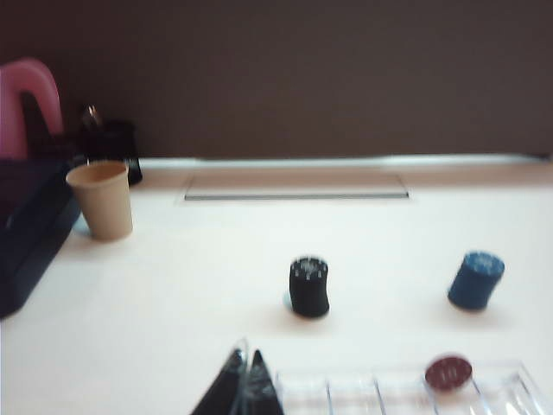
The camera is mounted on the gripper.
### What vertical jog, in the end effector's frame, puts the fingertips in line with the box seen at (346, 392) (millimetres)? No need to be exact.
212 mm down

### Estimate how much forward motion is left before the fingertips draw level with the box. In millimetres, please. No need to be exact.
147 mm

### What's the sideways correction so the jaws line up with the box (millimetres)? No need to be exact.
59 mm to the right

